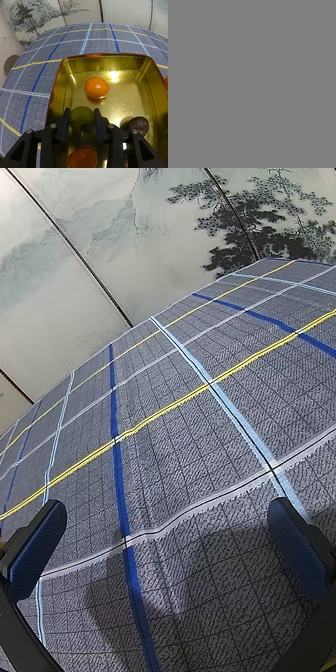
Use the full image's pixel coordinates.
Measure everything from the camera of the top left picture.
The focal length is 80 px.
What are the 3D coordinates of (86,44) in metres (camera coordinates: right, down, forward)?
(0.010, -0.131, 0.250)

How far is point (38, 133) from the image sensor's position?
6.1cm

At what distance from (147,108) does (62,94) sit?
0.161 m

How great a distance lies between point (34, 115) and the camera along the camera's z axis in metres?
0.144

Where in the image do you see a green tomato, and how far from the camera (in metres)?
(81, 118), 0.092 metres

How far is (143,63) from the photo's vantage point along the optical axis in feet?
0.448

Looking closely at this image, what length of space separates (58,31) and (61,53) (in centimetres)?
26.2

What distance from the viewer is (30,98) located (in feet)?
0.557

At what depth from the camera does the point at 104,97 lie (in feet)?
0.468

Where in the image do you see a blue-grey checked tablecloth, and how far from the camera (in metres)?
[94,40], 0.255 metres

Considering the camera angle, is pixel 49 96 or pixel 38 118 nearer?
pixel 38 118

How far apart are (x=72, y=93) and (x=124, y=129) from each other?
11.2cm

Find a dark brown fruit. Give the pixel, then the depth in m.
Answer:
(137, 124), 0.083 m

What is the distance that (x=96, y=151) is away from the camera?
96 mm

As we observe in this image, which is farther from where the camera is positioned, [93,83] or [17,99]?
[17,99]

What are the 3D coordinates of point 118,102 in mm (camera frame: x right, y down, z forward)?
(62, 32, 135)

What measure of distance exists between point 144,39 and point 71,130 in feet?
1.319

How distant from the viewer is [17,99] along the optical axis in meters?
0.176

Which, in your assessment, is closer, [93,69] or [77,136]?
[77,136]

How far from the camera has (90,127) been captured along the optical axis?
0.311ft

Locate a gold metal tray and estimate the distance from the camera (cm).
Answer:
(60, 78), 13.1 cm
